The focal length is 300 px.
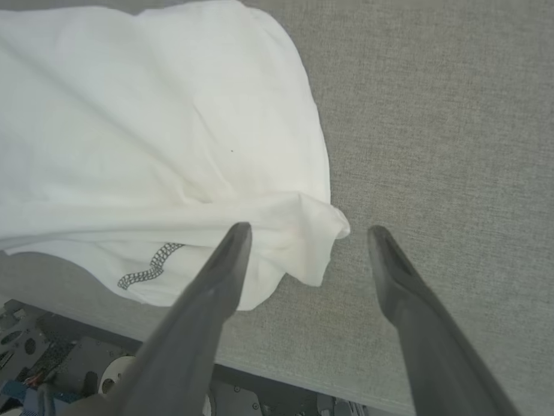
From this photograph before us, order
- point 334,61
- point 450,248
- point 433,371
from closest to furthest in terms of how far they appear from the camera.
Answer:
point 433,371, point 450,248, point 334,61

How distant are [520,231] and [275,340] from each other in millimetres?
146

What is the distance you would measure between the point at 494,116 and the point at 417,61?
5.2 cm

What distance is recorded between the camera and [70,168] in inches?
6.75

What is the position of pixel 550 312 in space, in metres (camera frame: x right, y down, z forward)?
(0.140, 0.054, 0.139)

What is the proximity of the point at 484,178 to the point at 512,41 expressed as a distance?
0.080 meters

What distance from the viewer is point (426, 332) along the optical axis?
0.067 m

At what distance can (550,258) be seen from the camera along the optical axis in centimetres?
14.2

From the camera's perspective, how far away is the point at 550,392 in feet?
0.443

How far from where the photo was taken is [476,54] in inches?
6.08

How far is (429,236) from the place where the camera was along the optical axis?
15.5 cm

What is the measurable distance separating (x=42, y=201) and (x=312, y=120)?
15.9cm

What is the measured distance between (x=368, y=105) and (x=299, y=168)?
5.8 cm

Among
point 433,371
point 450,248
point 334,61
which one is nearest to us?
point 433,371

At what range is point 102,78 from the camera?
16.7 centimetres

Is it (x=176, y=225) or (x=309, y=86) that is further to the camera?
(x=309, y=86)

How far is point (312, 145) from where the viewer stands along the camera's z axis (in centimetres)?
15.8

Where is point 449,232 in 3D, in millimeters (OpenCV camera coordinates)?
(93, 14, 153)

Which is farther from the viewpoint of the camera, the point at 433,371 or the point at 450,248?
the point at 450,248

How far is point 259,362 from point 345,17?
8.35 inches

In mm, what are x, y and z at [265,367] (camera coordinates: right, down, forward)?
(-6, 93, 174)

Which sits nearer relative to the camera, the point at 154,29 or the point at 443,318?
the point at 443,318

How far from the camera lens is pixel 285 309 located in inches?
6.77
